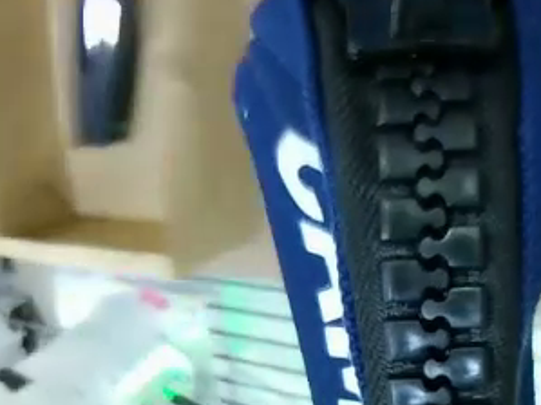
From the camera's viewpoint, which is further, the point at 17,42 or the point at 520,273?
the point at 17,42

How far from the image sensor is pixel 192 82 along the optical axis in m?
0.358

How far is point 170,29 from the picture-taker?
33.7cm

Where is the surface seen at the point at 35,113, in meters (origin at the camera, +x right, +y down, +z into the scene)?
(-0.181, -0.072, 0.485)

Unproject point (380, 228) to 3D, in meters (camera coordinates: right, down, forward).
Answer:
(0.012, 0.003, 0.074)

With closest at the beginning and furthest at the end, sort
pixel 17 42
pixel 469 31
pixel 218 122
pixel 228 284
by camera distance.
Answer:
1. pixel 469 31
2. pixel 218 122
3. pixel 17 42
4. pixel 228 284

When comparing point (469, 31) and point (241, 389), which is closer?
point (469, 31)

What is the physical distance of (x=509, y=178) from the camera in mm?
72

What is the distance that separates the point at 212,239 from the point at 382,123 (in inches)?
12.72

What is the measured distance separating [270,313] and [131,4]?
0.337 meters

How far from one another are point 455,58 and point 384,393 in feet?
0.132

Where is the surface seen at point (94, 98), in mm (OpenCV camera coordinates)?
(-121, -73, 442)

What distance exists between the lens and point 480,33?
71 millimetres

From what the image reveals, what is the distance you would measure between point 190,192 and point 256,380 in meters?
0.362

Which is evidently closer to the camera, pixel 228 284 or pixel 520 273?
pixel 520 273

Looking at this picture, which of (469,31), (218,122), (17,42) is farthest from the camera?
(17,42)

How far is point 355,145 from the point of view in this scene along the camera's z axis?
75mm

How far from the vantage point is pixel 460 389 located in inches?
2.87

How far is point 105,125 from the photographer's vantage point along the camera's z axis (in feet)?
1.461

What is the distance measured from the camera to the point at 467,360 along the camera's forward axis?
73 mm

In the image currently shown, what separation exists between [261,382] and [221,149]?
14.02 inches

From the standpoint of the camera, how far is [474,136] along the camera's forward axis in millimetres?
71

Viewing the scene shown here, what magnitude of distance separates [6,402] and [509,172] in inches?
23.53
